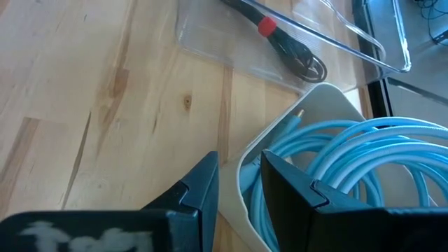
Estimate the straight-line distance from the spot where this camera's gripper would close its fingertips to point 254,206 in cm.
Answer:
10.3

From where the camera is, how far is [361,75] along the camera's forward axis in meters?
0.35

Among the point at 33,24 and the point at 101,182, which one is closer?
the point at 101,182

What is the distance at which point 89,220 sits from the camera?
0.04 m

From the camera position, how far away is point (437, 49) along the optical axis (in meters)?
2.38

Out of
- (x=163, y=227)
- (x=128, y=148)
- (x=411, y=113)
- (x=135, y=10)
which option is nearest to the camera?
(x=163, y=227)

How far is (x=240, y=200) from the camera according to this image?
0.14 m

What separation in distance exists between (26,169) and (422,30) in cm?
334.6

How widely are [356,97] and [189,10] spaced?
26.2cm

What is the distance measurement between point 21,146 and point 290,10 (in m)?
0.36

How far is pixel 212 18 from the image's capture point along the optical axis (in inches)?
11.17

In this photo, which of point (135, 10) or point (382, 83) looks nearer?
point (135, 10)

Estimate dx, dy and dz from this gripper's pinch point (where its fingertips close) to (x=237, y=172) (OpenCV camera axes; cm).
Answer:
(-0.2, 1.1, 3.3)

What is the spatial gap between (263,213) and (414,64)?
2.70 m

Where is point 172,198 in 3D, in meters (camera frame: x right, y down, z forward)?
(-0.014, 0.021, 0.064)

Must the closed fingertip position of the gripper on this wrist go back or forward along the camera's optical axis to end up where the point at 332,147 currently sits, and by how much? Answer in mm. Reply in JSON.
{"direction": "forward", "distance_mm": 73}

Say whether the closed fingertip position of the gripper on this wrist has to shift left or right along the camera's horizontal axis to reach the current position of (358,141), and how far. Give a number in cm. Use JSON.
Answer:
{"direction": "right", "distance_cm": 8.9}

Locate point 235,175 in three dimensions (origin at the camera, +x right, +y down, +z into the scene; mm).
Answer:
(8, 31, 142)

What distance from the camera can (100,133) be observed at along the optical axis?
19.6 centimetres

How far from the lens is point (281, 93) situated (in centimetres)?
28.4

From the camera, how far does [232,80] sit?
26.4 cm

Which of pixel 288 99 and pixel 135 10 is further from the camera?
pixel 288 99

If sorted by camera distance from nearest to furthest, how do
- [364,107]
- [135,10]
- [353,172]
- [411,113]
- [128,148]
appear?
[353,172], [128,148], [135,10], [364,107], [411,113]

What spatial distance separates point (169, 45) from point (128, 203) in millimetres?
165

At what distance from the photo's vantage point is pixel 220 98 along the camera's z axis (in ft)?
0.82

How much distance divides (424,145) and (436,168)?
0.094 feet

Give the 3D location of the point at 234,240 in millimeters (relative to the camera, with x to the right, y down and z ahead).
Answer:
(11, 104, 207)
